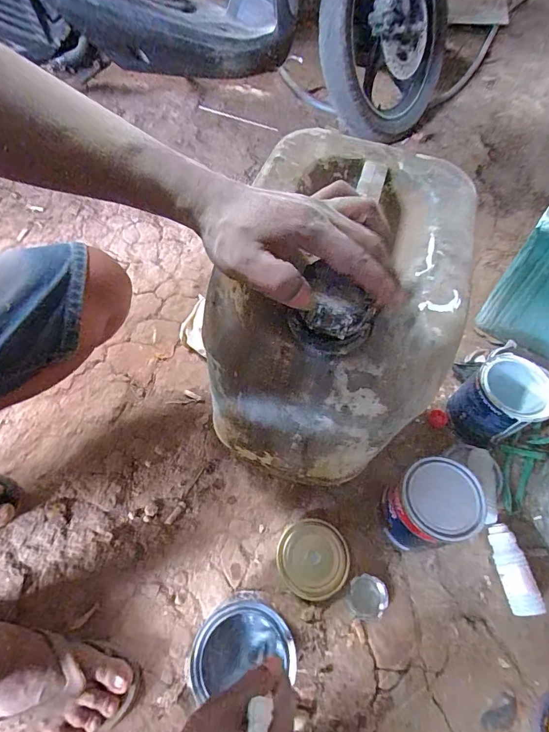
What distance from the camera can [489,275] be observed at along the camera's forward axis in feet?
2.999

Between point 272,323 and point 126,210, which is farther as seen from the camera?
point 126,210

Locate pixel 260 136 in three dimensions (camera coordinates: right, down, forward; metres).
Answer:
(-0.042, -0.671, 1.148)

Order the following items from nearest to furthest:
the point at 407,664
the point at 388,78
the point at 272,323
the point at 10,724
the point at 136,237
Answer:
the point at 272,323 → the point at 10,724 → the point at 407,664 → the point at 136,237 → the point at 388,78

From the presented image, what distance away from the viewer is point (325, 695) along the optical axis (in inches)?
19.67

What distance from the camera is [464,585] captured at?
57.9 centimetres

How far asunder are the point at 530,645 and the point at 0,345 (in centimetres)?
77.6

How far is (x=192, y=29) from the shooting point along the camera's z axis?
0.874 m

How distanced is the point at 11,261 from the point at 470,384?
0.680 meters

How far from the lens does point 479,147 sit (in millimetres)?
1097

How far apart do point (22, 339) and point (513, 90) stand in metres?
1.633

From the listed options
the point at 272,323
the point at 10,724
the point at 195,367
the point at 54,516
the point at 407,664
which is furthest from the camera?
the point at 195,367

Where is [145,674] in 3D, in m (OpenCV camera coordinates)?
(-0.165, 0.395, 0.501)

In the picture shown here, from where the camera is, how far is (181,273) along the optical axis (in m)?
0.856

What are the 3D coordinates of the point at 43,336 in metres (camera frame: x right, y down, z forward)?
(-0.259, -0.033, 0.440)

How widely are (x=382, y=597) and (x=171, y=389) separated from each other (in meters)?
0.464

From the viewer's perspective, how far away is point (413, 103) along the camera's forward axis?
1137 mm

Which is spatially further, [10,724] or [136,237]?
[136,237]

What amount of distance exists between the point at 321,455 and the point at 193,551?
27.0 cm

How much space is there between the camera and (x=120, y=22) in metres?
0.888

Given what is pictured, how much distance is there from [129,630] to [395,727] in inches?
14.11

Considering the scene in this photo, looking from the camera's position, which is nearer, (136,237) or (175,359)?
(175,359)

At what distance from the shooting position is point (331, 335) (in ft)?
0.947
